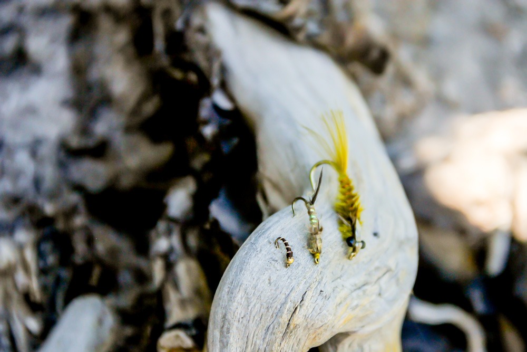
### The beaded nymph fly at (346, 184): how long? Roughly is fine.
About 0.04 m

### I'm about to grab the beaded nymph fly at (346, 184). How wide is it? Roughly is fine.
About 0.01 m

